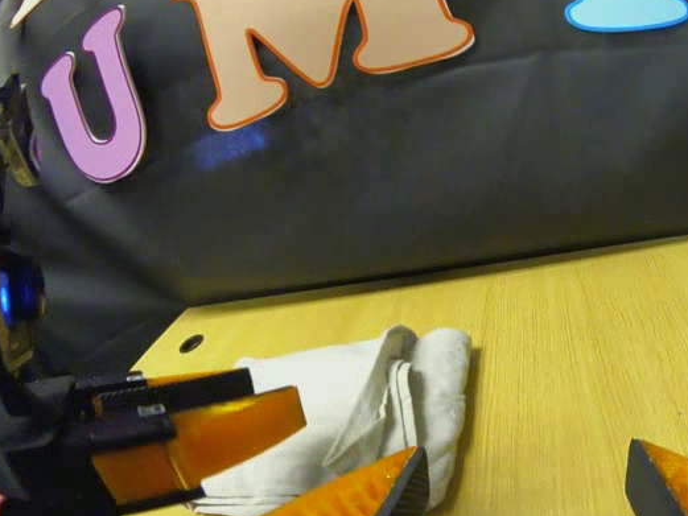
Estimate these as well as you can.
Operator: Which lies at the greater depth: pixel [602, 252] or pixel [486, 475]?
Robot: pixel [602, 252]
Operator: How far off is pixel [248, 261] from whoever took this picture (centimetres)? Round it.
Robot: approx. 71 centimeters
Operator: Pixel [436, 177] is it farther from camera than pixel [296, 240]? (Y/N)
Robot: N
